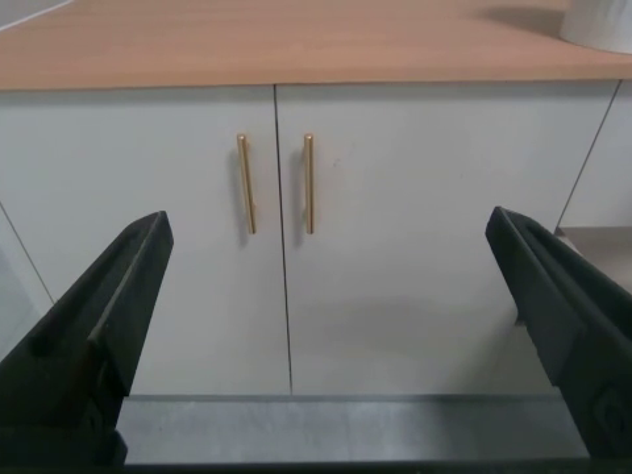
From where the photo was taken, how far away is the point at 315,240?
0.656 meters

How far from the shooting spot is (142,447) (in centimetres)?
94.8

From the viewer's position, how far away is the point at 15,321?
673 millimetres

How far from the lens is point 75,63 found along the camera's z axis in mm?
508

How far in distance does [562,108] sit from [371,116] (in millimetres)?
236

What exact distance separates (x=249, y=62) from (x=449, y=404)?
0.900 metres

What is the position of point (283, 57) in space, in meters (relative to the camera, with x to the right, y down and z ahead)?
(-0.040, -0.221, 0.525)

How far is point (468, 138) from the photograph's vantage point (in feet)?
1.826

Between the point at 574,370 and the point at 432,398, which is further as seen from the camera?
the point at 432,398

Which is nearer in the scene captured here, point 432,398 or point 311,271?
point 311,271

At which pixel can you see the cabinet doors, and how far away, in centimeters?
(420, 275), 71.0 centimeters

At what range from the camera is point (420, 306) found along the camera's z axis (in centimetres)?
76.0

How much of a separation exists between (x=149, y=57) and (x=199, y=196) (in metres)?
0.187

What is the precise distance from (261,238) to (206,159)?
0.151 m

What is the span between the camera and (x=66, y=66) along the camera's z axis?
0.503m

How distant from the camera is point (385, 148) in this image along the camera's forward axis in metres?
0.560

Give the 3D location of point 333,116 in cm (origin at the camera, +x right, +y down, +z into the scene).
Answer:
(2.2, -14.9, 53.1)

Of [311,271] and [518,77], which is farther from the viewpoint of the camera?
[311,271]
